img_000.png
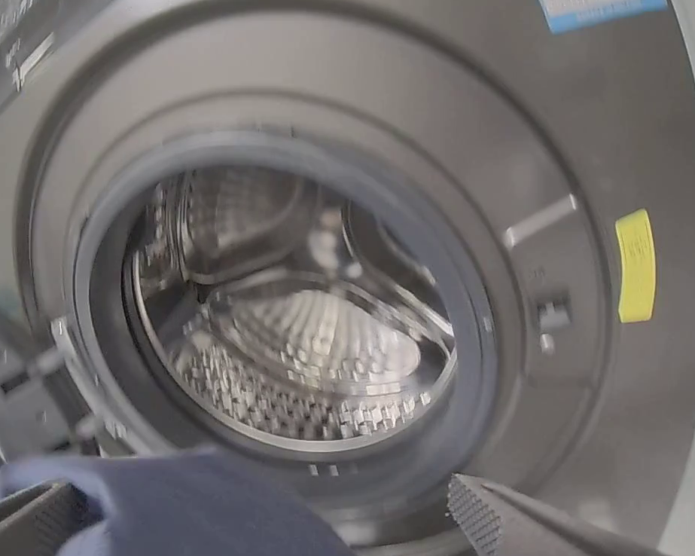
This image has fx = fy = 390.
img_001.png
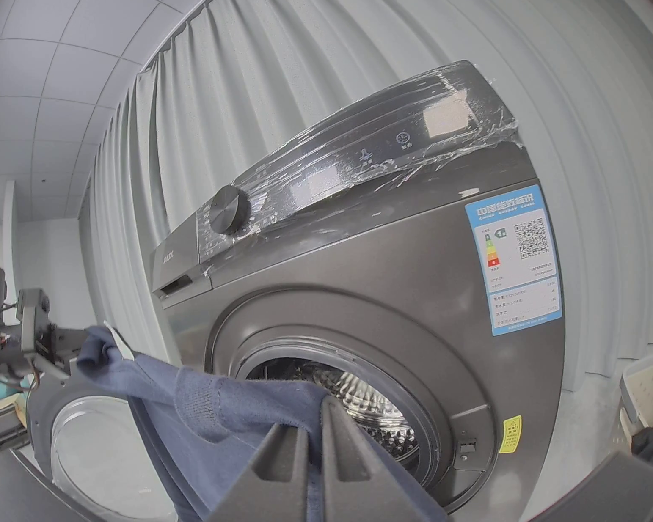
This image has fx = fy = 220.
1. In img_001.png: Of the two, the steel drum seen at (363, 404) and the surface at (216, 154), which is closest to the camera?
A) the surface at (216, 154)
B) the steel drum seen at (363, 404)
B
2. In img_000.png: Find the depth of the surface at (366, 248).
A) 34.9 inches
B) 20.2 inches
B
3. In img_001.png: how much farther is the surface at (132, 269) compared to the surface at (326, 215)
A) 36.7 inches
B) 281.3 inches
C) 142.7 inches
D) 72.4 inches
A
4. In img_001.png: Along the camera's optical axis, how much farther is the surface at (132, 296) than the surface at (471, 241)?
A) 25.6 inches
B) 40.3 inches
B
